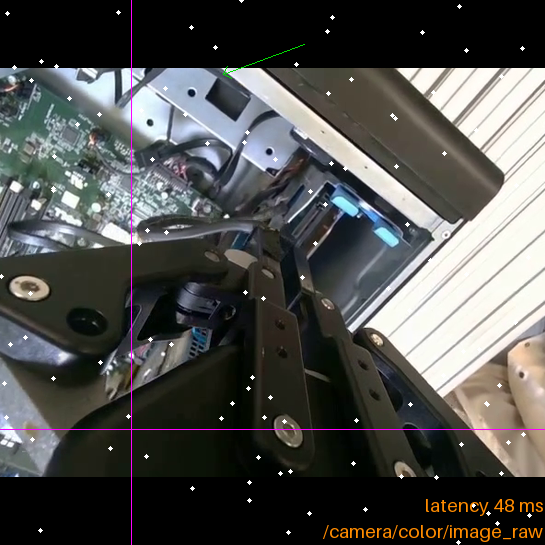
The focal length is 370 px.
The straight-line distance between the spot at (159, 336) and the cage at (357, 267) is 19.0 centimetres.
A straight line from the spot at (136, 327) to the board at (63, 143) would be 28.8 centimetres long.
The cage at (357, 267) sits 26.6 centimetres from the camera.
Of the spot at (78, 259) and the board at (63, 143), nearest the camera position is the spot at (78, 259).
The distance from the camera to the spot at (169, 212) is 34.0 centimetres.
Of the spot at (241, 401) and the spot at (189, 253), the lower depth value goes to the spot at (241, 401).
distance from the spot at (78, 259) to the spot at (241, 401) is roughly 4.7 centimetres
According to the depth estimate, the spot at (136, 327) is 9.3 centimetres from the camera.
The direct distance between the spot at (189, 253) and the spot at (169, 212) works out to 25.0 centimetres.
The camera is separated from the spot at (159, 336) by 10.3 centimetres.
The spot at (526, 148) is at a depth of 34.8 centimetres.
